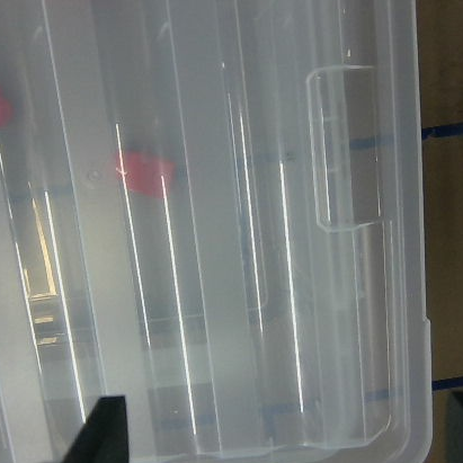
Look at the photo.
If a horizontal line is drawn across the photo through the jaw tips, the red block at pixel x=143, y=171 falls above it.
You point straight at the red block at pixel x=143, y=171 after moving 8.5 centimeters to the left and 7.0 centimeters up.
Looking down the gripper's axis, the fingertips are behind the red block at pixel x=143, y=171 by 21.8 centimeters.
